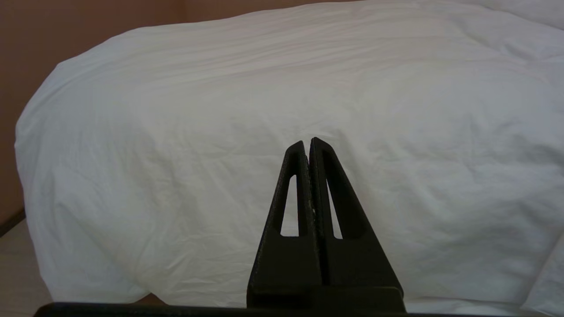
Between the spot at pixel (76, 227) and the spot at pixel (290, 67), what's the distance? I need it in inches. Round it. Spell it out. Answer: twenty inches
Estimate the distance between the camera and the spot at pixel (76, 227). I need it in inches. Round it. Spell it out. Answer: twenty inches
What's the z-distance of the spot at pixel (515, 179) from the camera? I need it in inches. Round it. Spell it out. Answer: fourteen inches
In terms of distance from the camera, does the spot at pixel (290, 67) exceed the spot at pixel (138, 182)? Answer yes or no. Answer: yes
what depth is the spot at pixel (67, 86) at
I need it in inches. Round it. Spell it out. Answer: twenty-four inches
